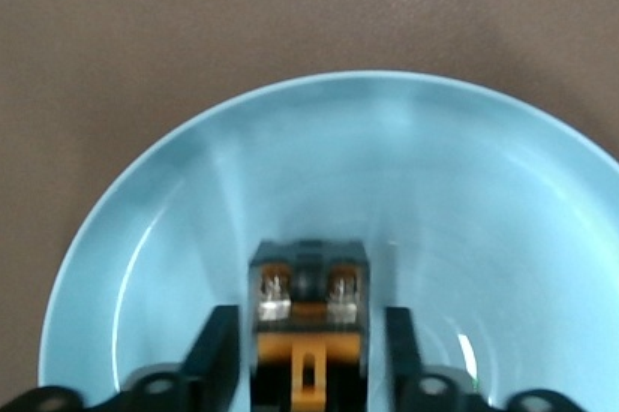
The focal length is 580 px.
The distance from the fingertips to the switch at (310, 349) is 4.1 centimeters.
